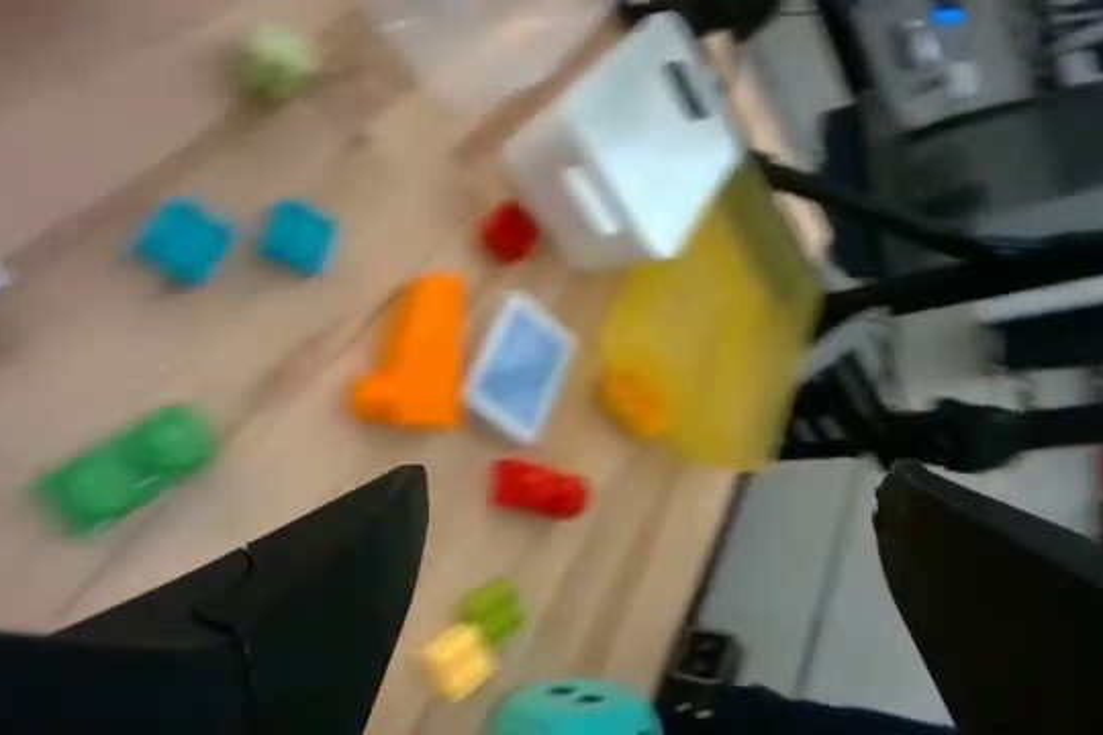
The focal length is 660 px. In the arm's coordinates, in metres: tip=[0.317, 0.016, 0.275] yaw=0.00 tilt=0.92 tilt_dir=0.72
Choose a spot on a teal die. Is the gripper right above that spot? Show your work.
Teal die: at (572, 705)
Going straight down, the gripper lands at: (182, 502)
Gap right in the picture ≈ 0.208 m
Gap up in the picture ≈ -0.119 m
Picture right, in the arm's axes = (cos(yaw), sin(yaw)) = (cos(0.00), sin(0.00)) = (1.000, 0.000)
Picture up, in the arm's axes = (-sin(yaw), cos(yaw)) = (0.000, 1.000)
Move = gap right × picture right + gap up × picture up = 0.208 × (1.000, 0.000) + (-0.119) × (0.000, 1.000) = (0.208, -0.119) m
Target = tip + move = (0.317, 0.016) + (0.208, -0.119) = (0.525, -0.103) m
Distance to move = √(0.208² + (-0.119)²) = 0.240 m
Lined up (within 0.02 m)? 0.240 ≥ 0.02, so no
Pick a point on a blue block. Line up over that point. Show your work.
Blue block: at (301, 233)
Going straight down, the gripper lands at: (182, 502)
Gap right in the picture ≈ 0.037 m
Gap up in the picture ≈ 0.142 m
Picture right, in the arm's axes = (cos(yaw), sin(yaw)) = (cos(0.00), sin(0.00)) = (1.000, 0.000)
Picture up, in the arm's axes = (-sin(yaw), cos(yaw)) = (0.000, 1.000)
Move = gap right × picture right + gap up × picture up = 0.037 × (1.000, 0.000) + 0.142 × (0.000, 1.000) = (0.037, 0.142) m
Target = tip + move = (0.317, 0.016) + (0.037, 0.142) = (0.354, 0.158) m
Distance to move = √(0.037² + 0.142²) = 0.147 m
Already lined up (within 0.02 m)? 0.147 ≥ 0.02, so no
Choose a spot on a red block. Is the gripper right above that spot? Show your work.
Red block: at (509, 231)
Going straight down, the gripper lands at: (182, 502)
Gap right in the picture ≈ 0.178 m
Gap up in the picture ≈ 0.187 m
Picture right, in the arm's axes = (cos(yaw), sin(yaw)) = (cos(0.00), sin(0.00)) = (1.000, 0.000)
Picture up, in the arm's axes = (-sin(yaw), cos(yaw)) = (0.000, 1.000)
Move = gap right × picture right + gap up × picture up = 0.178 × (1.000, 0.000) + 0.187 × (0.000, 1.000) = (0.178, 0.187) m
Target = tip + move = (0.317, 0.016) + (0.178, 0.187) = (0.495, 0.203) m
Distance to move = √(0.178² + 0.187²) = 0.258 m
Lined up (within 0.02 m)? 0.258 ≥ 0.02, so no
